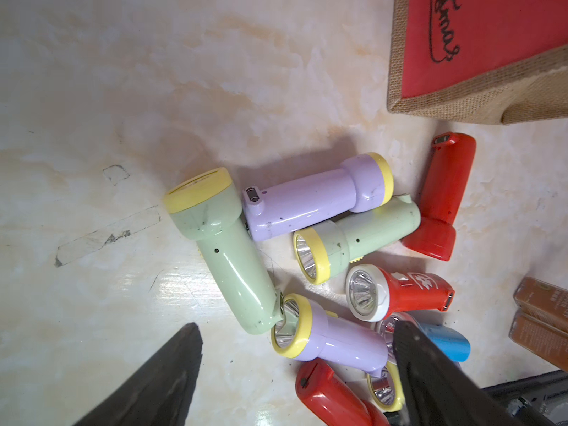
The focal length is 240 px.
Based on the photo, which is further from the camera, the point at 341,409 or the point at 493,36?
the point at 341,409

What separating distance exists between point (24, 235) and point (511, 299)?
0.561 m

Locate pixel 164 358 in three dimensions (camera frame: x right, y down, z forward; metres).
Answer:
(-0.038, 0.043, 0.079)

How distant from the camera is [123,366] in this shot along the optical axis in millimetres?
192

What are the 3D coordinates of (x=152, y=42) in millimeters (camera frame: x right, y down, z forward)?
(-88, -108, 160)

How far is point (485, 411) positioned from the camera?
0.189 ft

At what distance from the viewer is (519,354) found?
0.384 m

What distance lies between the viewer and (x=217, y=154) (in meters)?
0.186

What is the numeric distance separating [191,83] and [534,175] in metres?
0.457

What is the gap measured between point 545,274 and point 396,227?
380mm

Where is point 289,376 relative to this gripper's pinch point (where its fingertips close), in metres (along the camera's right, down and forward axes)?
(0.002, 0.106, 0.147)

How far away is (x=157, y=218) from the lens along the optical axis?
0.593 ft

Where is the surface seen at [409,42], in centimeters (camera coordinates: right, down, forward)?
(11.6, -14.8, 20.9)

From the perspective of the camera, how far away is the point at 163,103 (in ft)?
0.552

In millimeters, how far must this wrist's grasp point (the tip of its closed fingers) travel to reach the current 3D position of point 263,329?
99

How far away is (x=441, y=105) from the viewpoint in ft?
0.632

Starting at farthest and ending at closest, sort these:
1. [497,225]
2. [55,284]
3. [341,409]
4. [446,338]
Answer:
[497,225], [446,338], [341,409], [55,284]

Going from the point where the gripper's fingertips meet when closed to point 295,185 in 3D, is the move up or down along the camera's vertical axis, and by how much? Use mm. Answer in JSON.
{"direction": "up", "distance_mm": 67}

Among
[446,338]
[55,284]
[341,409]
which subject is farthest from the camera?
[446,338]

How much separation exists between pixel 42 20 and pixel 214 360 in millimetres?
250

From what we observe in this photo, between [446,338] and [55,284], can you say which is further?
[446,338]

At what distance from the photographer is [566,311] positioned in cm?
30.0

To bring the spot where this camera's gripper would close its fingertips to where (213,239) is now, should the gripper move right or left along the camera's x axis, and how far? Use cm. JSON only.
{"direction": "left", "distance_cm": 5.1}

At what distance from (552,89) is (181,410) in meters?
0.374

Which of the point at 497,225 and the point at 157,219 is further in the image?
the point at 497,225

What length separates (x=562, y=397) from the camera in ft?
1.460

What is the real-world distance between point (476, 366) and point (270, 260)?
371 millimetres
